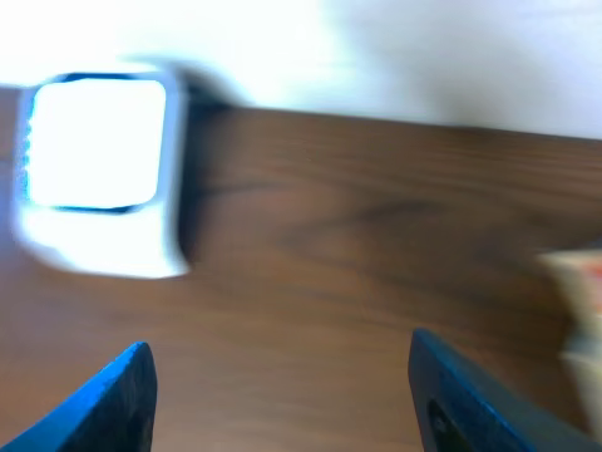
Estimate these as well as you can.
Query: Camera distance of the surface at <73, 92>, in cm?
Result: 25.2
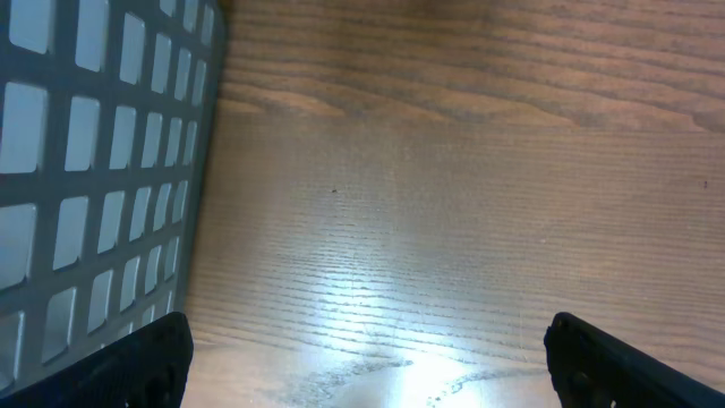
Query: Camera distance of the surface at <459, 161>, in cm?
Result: 26.3
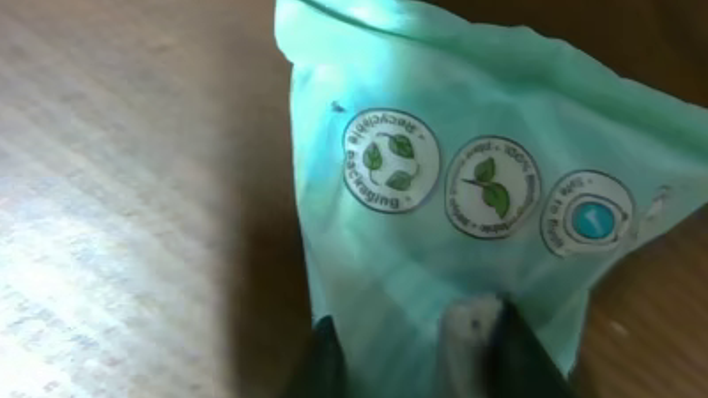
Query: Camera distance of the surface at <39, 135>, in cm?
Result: 9.6
